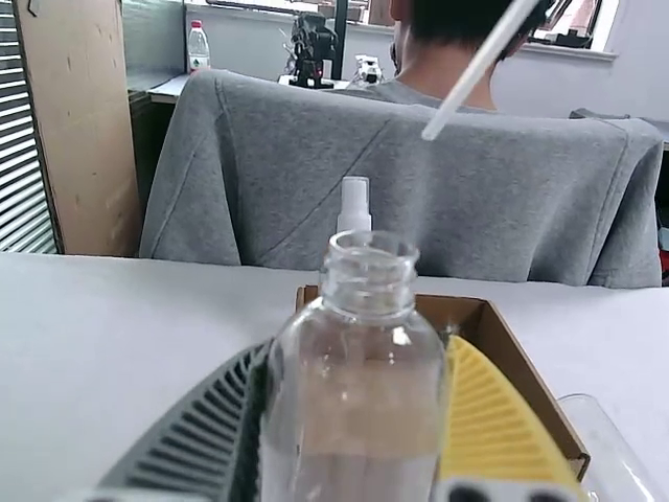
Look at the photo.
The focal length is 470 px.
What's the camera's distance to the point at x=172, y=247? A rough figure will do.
That's 60 cm.
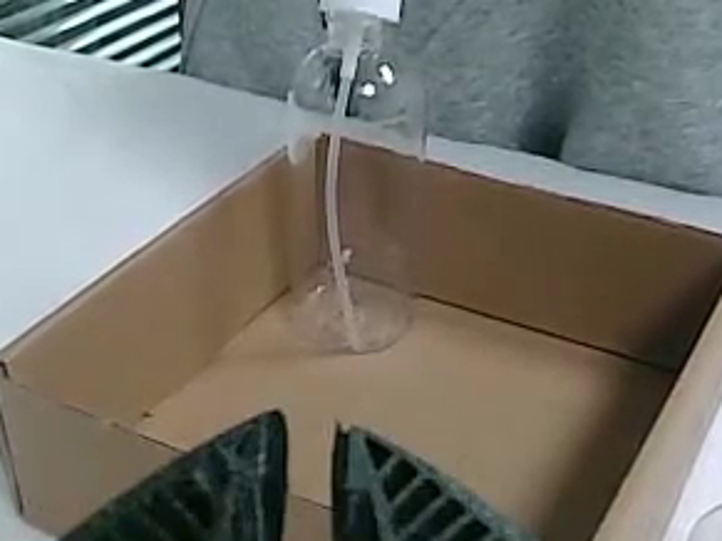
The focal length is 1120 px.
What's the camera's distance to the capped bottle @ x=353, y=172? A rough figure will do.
That's 35 cm.
